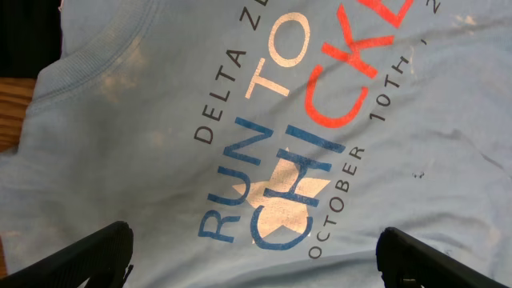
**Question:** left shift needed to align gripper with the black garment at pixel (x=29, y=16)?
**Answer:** yes

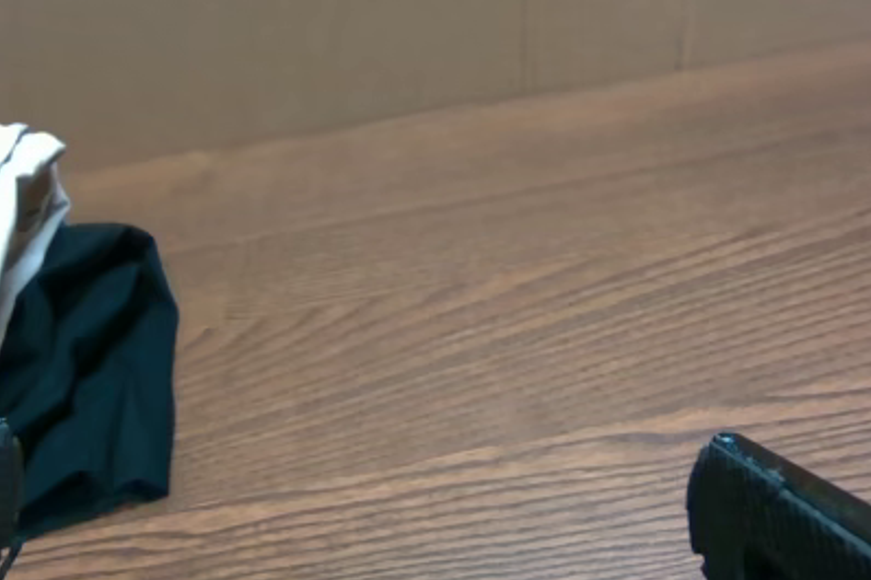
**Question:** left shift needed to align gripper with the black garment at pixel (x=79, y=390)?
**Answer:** yes

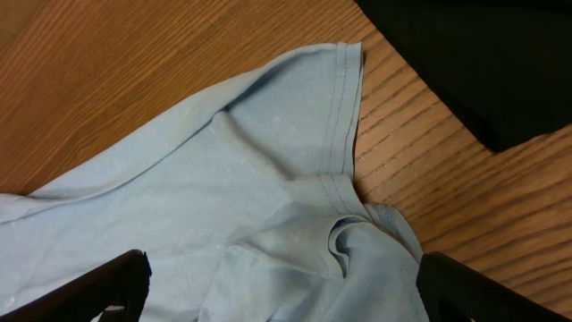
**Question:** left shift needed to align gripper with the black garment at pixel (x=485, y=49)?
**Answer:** no

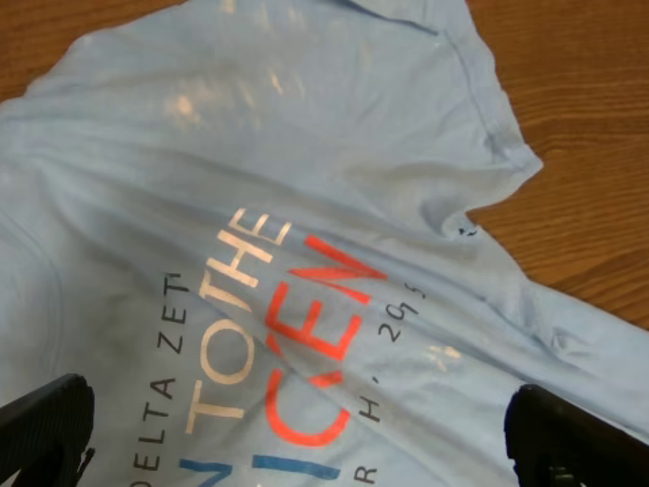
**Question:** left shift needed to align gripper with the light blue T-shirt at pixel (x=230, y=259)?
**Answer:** yes

